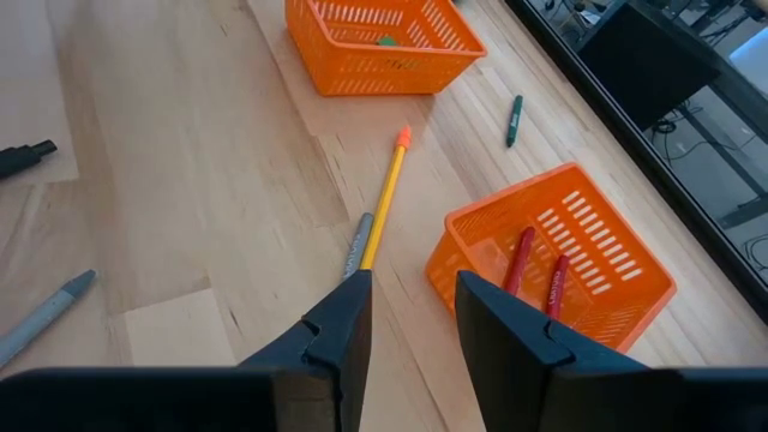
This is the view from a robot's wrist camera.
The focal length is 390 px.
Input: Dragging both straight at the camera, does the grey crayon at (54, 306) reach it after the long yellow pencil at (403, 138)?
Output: no
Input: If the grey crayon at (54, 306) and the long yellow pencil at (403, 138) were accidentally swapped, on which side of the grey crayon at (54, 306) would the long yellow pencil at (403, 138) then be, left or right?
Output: left
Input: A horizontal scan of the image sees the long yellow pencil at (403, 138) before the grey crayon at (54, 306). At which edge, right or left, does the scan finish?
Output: left
